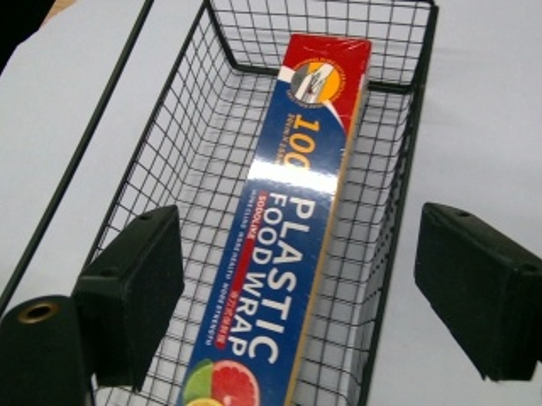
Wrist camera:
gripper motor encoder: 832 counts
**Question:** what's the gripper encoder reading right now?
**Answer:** The gripper motor encoder reads 832 counts.

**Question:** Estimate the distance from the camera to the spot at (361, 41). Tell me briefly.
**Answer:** 227 millimetres.

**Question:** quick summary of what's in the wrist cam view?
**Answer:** A long blue and red box of plastic food wrap lies in a black wire basket on a pale surface, with dark gripper fingers at either side.

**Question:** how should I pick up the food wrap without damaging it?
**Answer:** Grip it across its narrow sides near the middle with light force so the carton doesn't crush.

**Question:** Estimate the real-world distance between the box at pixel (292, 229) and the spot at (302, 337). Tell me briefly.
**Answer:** About 54 millimetres.

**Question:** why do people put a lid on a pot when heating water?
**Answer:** The lid traps heat and steam, so the water boils sooner.

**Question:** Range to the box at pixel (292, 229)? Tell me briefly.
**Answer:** About 192 millimetres.

